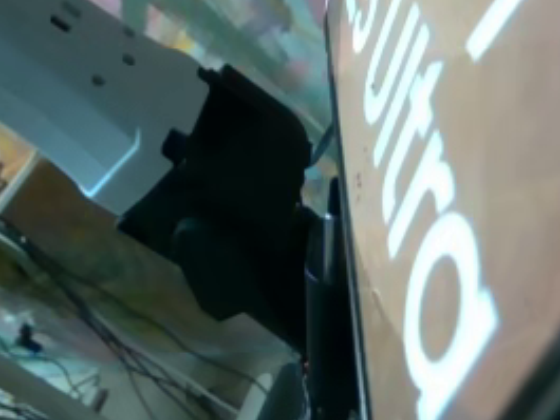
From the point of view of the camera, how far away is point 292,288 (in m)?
0.34

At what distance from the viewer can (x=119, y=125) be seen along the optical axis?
27.6 cm

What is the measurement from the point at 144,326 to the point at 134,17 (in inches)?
31.58

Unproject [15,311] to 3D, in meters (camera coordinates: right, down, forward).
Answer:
(-0.871, 0.331, 2.348)

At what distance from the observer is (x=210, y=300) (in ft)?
1.10

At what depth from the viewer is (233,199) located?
306 millimetres

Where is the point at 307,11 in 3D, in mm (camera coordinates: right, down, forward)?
(40, -283, 958)

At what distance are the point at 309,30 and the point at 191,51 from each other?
0.22m

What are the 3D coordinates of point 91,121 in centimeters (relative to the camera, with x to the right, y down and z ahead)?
(-7.4, -3.5, 27.2)

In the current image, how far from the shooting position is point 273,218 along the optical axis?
318 mm

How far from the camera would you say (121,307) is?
1622 mm

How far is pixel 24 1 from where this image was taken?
10.42 inches

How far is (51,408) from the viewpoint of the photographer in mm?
1448

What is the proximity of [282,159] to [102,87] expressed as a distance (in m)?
0.09

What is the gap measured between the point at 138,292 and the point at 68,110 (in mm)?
1348

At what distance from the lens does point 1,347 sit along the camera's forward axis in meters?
2.64

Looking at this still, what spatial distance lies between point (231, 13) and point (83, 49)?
776 millimetres
